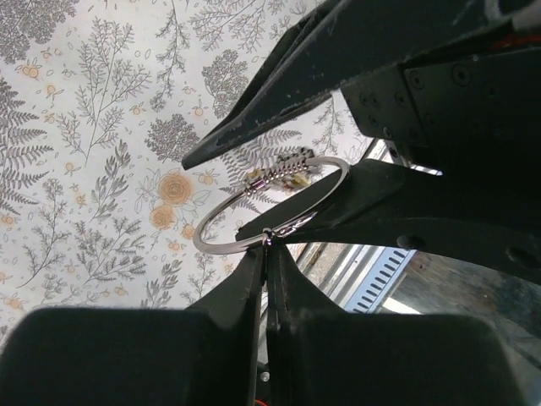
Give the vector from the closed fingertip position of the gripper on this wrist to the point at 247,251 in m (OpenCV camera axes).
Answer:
(-0.006, -0.002, -0.022)

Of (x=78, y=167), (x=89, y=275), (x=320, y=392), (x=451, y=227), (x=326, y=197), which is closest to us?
(x=320, y=392)

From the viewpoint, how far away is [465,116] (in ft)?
0.310

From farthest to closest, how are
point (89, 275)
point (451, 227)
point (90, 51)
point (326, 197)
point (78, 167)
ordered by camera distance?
point (89, 275) > point (78, 167) > point (90, 51) > point (326, 197) > point (451, 227)

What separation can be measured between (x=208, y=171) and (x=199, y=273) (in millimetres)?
137

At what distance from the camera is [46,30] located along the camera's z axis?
35.5 cm

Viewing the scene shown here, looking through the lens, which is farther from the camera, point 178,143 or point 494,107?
point 178,143

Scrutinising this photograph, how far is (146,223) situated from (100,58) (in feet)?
0.646

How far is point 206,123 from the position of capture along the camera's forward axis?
38.8 centimetres

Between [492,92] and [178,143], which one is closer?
[492,92]

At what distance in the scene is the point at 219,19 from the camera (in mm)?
361

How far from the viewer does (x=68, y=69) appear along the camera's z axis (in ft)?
1.200

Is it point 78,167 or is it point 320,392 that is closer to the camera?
point 320,392

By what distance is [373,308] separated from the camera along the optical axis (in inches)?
18.16

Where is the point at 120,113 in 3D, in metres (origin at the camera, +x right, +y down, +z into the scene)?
(-0.177, -0.109, 0.380)

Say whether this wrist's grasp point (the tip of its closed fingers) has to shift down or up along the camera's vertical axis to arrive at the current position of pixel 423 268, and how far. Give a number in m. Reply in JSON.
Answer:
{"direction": "down", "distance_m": 0.065}

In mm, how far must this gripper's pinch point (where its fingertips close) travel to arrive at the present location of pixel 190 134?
279

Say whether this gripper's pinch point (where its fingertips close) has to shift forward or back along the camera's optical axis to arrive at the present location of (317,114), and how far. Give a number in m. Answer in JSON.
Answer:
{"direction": "forward", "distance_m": 0.243}

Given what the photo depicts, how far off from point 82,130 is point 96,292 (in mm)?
210

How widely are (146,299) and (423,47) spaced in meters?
0.451

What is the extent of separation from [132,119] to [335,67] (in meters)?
0.351

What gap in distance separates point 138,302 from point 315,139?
0.317 meters

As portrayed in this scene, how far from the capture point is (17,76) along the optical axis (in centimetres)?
36.5

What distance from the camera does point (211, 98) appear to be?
1.251 feet

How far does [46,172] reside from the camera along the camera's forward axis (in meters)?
0.393

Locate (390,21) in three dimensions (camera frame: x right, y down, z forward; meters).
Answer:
(0.026, -0.042, 0.073)

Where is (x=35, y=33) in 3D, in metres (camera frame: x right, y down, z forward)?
(-0.258, -0.190, 0.355)
